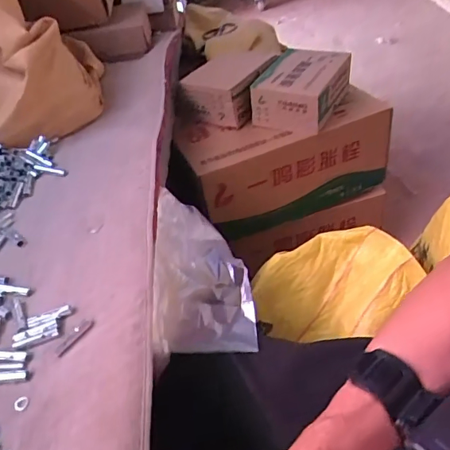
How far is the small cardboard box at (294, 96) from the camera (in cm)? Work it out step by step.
Opposite edges: (250, 86), (348, 86)
True size ~ 18.6 cm
Size in the image = 348 - 250 = 98 px
Focal length ~ 460 px
Distance = focal length * true size / size in the image = 460 * 18.6 / 98 = 87.3 cm
